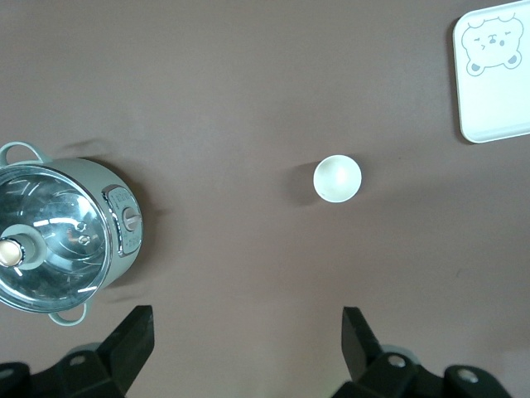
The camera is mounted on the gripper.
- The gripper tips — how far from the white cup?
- 0.435 m
